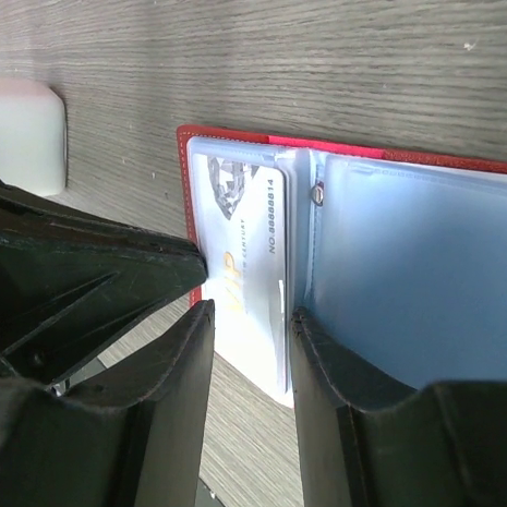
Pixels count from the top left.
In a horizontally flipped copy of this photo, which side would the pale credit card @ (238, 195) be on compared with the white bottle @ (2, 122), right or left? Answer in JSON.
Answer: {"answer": "left"}
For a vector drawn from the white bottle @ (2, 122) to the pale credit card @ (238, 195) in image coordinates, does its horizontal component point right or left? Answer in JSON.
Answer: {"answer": "right"}
